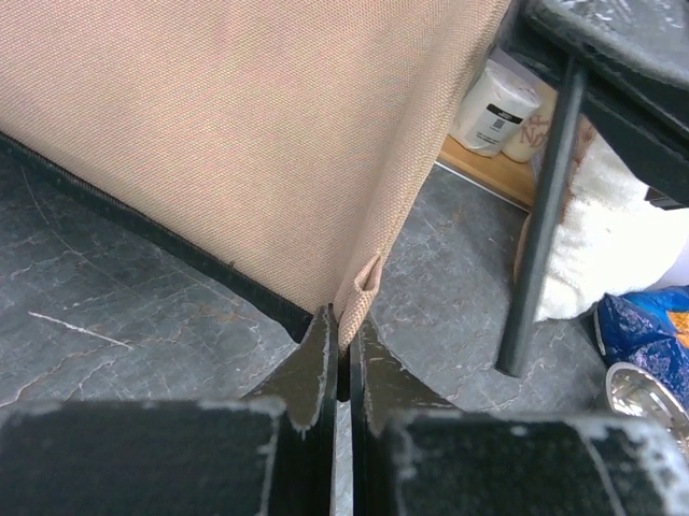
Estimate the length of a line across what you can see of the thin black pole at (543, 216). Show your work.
Physical size ≈ 7.2 cm
Edges: (508, 374), (578, 63)
Apparent size = √((578 - 508)² + (374 - 63)²) = 319 px
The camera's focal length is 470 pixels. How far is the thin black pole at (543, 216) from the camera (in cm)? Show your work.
Depth = focal length × physical size / apparent size = 470 × 7.2 / 319 = 10.6 cm
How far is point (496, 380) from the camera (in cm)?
47.2
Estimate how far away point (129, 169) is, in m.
0.152
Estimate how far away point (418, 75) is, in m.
0.124
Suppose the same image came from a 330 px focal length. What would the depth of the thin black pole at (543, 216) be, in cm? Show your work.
Depth = focal length × physical size / apparent size = 330 × 7.2 / 319 = 7.4 cm
